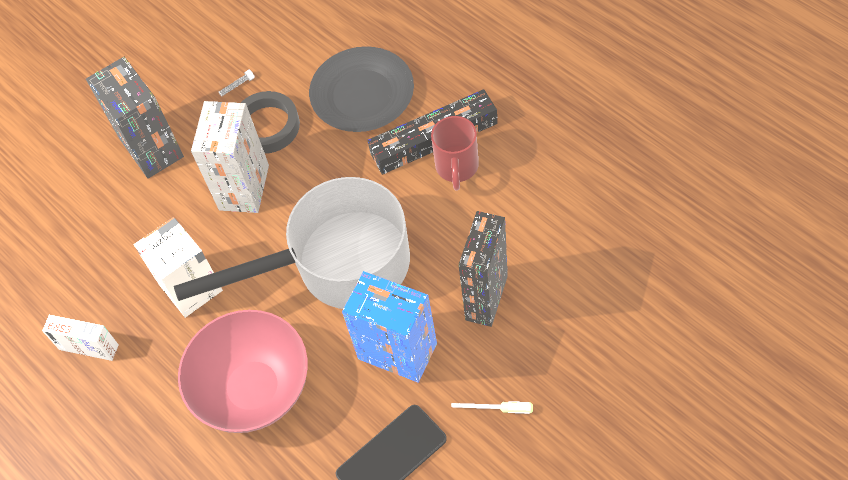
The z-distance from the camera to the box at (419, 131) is 1.7 m.
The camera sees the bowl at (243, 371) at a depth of 1.6 m.
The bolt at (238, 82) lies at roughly 1.9 m from the camera.
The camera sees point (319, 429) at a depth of 1.6 m.
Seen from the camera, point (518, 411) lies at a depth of 1.5 m.
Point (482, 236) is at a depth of 1.5 m.
